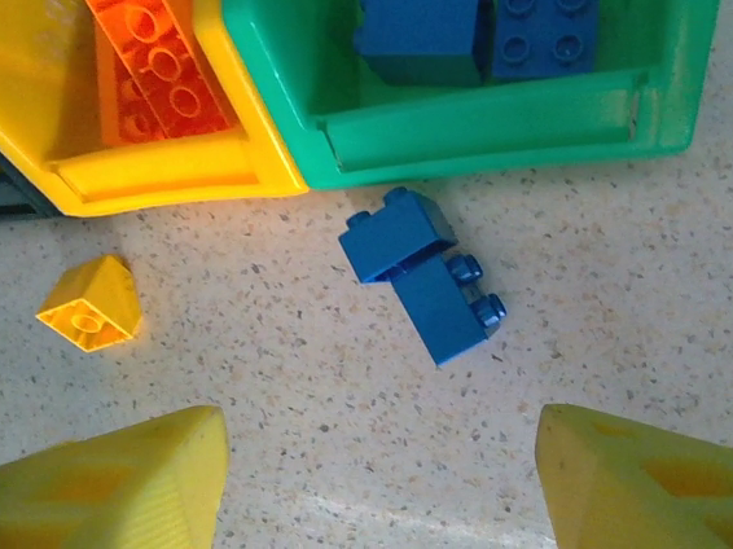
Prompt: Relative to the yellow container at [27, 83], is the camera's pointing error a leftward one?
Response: no

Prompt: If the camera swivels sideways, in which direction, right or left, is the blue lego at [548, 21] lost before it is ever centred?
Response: left

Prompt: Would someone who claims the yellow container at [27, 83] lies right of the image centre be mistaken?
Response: yes

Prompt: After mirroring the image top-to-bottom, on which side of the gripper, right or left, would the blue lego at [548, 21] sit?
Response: right

